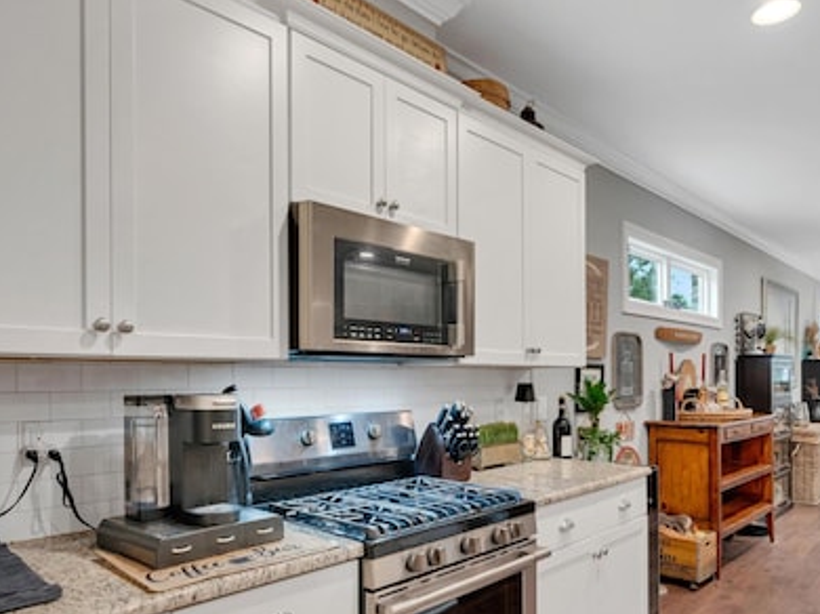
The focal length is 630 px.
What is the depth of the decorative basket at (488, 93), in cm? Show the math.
Edge pixels: (462, 79), (511, 108)
Actual size ≈ 23.7 cm
Size in the image = √((511 - 462)² + (108 - 79)²) = 57 px
Distance from the camera = focal length × actual size / size in the image = 630 × 23.7 / 57 = 261.9 cm
